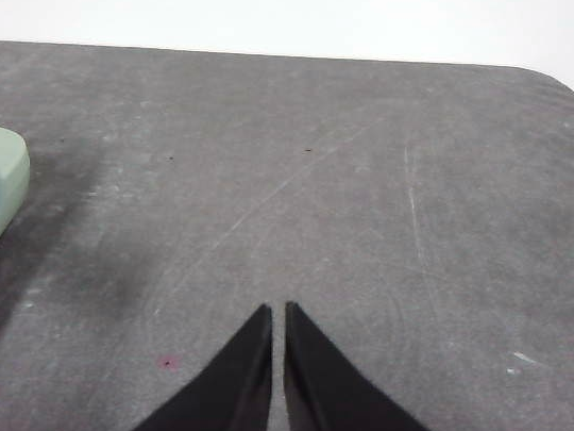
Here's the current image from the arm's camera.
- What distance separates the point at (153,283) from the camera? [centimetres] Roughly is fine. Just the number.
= 29
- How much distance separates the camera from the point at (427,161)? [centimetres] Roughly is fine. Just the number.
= 45
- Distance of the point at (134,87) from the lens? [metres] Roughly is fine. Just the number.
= 0.54
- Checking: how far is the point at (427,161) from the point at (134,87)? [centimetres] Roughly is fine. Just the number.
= 33
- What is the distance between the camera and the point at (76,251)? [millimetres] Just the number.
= 309
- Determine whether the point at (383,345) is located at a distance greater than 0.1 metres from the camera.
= Yes
